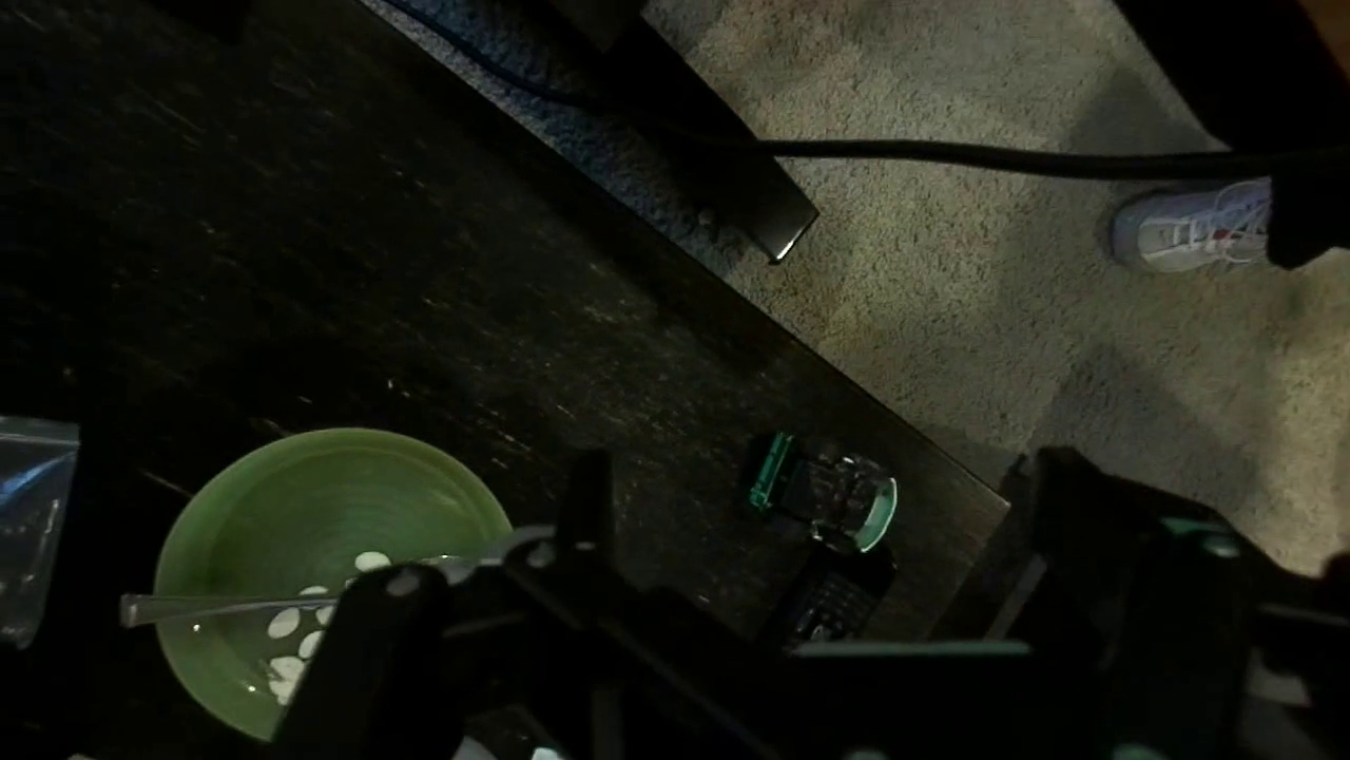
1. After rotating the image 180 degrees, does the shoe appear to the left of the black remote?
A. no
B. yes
B
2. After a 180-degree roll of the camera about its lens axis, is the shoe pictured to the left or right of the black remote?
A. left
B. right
A
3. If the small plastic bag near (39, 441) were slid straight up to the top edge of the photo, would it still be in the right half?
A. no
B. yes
A
